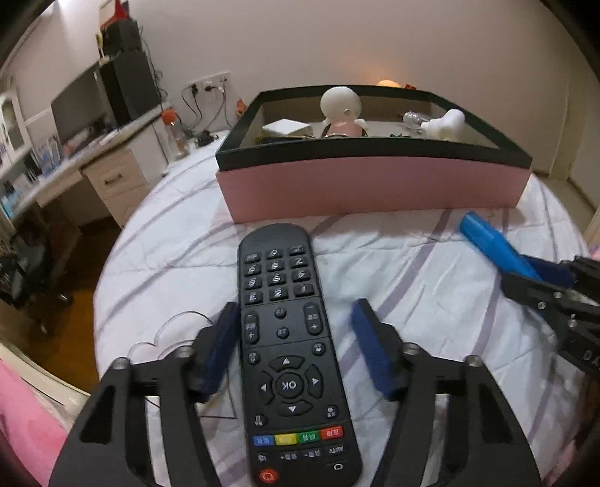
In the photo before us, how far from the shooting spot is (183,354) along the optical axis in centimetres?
7.0

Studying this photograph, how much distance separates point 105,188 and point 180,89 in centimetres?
66.8

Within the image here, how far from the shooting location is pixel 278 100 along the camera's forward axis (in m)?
0.291

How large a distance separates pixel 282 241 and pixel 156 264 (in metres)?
0.097

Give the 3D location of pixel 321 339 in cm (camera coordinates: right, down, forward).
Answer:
(1.2, 4.1, 9.6)

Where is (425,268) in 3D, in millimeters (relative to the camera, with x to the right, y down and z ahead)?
(81, 13, 125)

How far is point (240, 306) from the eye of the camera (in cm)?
11.3

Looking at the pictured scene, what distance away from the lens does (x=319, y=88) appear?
0.918 ft

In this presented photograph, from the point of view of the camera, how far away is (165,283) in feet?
0.447

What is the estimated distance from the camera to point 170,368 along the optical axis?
0.064 m

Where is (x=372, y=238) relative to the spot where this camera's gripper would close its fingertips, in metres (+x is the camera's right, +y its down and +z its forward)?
(0.052, -0.040, 0.015)

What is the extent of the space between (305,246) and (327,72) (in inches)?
49.57

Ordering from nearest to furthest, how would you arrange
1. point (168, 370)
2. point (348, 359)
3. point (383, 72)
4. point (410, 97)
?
1. point (168, 370)
2. point (348, 359)
3. point (410, 97)
4. point (383, 72)

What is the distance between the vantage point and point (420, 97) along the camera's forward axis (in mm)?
269

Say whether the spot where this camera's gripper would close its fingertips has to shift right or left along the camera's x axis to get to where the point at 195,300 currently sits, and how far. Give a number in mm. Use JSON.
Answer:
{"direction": "left", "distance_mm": 58}

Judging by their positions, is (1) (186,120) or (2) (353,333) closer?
(2) (353,333)

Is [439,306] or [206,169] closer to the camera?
[439,306]

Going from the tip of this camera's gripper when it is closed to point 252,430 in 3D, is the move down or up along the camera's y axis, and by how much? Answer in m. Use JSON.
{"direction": "down", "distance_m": 0.036}

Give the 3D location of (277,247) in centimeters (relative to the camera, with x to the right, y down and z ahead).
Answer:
(-1.0, 0.0, 13.4)

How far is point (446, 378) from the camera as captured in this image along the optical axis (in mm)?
57

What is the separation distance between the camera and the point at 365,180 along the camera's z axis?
0.146 metres

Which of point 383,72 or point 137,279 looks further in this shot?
point 383,72

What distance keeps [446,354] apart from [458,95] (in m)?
1.735

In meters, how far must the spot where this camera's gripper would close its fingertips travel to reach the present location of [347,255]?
0.044

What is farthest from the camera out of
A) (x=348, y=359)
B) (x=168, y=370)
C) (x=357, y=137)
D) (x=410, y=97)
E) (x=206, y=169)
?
(x=410, y=97)

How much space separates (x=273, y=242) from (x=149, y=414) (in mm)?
124
